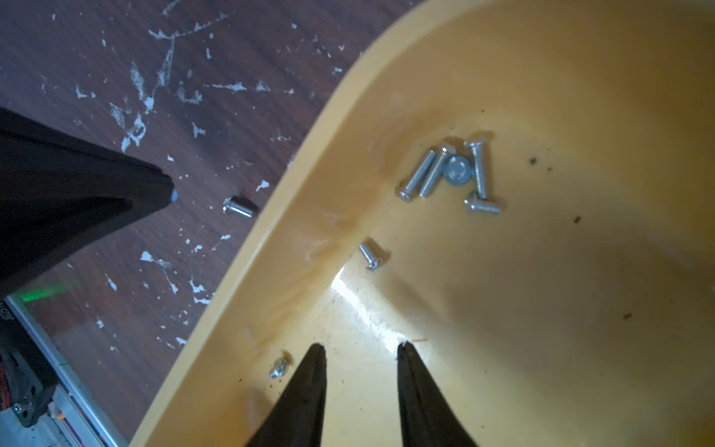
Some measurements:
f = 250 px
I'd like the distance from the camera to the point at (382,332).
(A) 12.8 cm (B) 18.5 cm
A
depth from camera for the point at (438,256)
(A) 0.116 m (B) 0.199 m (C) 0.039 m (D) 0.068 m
A
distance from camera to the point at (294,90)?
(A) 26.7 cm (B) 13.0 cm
B
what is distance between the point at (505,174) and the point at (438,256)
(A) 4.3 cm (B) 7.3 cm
A
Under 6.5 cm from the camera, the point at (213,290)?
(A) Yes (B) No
B
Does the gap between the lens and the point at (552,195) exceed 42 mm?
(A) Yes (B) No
A
